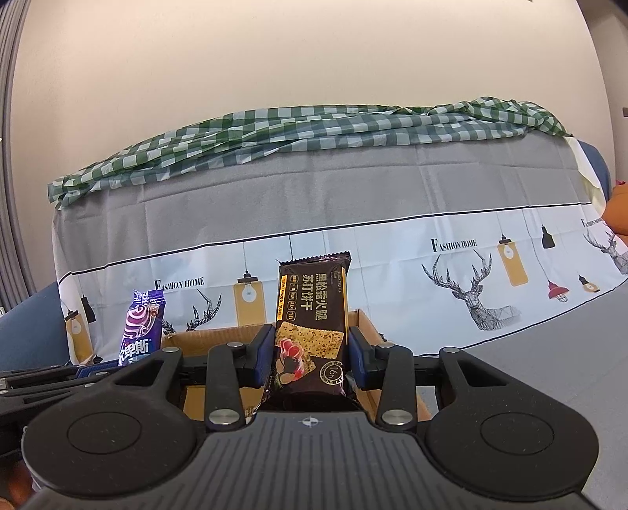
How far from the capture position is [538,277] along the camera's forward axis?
56.6 cm

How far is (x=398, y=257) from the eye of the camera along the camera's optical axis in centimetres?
60.4

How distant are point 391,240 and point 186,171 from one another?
1.530 ft

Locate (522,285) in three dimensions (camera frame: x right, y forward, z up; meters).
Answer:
(0.495, 0.562, -0.049)

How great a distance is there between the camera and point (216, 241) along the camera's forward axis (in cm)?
59.8

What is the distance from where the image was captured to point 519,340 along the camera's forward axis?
0.44 metres

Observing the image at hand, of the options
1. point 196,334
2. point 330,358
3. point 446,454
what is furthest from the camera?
point 196,334

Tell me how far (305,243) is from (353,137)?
10.24 inches

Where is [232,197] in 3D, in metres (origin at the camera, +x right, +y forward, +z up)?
(-0.170, 0.595, 0.142)

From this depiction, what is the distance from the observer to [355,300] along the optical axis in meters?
0.59

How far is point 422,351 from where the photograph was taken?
50.6cm

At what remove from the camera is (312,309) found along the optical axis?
5.70 inches

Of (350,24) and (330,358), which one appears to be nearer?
(330,358)

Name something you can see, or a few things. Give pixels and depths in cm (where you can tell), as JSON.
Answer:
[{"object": "dark brown cracker packet", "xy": [312, 314], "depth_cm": 14.3}, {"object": "purple packet", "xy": [141, 326]}]

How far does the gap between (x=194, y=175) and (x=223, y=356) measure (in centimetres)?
58.7

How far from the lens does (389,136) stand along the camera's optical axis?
613 millimetres

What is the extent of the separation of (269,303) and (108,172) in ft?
1.56

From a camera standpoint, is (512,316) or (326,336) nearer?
(326,336)
